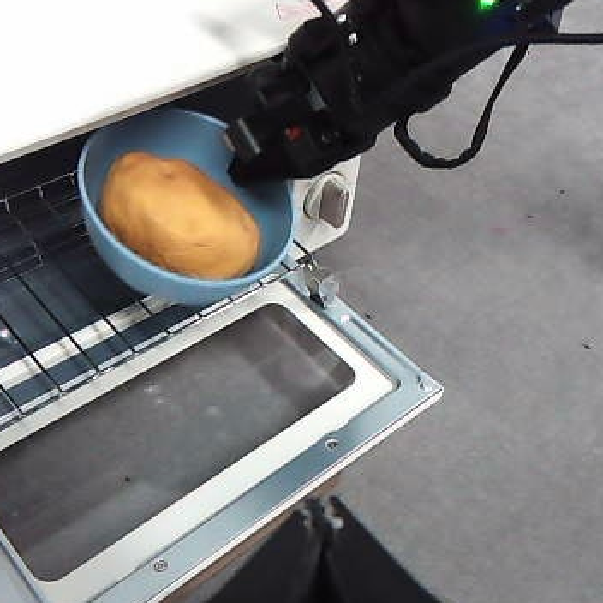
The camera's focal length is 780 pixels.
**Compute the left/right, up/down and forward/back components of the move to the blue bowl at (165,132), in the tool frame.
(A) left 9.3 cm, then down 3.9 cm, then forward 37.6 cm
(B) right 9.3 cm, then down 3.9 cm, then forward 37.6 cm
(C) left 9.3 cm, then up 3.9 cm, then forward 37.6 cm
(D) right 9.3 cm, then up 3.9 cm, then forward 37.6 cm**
(C) left 9.3 cm, then up 3.9 cm, then forward 37.6 cm

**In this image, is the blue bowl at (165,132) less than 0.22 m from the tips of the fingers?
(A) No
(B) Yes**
(A) No

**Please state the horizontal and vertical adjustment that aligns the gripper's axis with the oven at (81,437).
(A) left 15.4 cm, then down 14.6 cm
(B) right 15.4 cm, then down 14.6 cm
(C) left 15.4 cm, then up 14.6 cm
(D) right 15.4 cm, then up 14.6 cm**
(A) left 15.4 cm, then down 14.6 cm

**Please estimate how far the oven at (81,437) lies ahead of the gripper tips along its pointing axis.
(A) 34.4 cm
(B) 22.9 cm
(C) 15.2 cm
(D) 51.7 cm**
(A) 34.4 cm

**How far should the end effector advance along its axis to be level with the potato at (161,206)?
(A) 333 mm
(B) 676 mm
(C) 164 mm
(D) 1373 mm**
(A) 333 mm

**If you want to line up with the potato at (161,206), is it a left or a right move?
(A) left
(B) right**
(A) left

